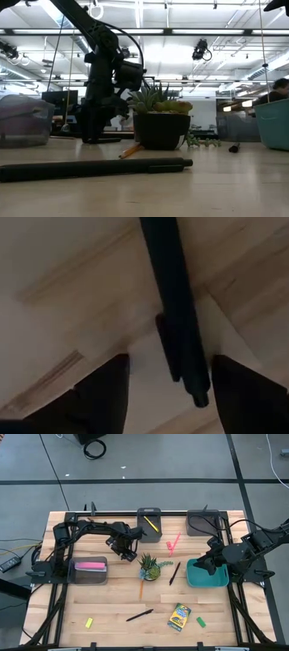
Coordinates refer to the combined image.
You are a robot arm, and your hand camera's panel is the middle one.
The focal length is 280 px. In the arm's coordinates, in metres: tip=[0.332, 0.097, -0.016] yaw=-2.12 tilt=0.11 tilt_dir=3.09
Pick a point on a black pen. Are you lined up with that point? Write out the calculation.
Black pen: at (160, 249)
Where the gripper would land: (175, 370)
Error right in the picture ≈ -0.007 m
Error up in the picture ≈ 0.050 m
Picture right, in the arm's axes = (cos(yaw), sin(yaw)) = (cos(-2.12), sin(-2.12)) = (-0.522, -0.853)
Picture up, in the arm's axes = (-sin(yaw), cos(yaw)) = (0.853, -0.522)
Move = error right · picture right + error up · picture up = -0.007 · (-0.522, -0.853) + 0.050 · (0.853, -0.522) = (0.046, -0.020) m
Goal = tip + move = (0.332, 0.097) + (0.046, -0.020) = (0.378, 0.077) m
Distance to move = √(0.046² + (-0.020)²) = 0.050 m
Lined up (within 0.02 m)? 0.050 ≥ 0.02, so no
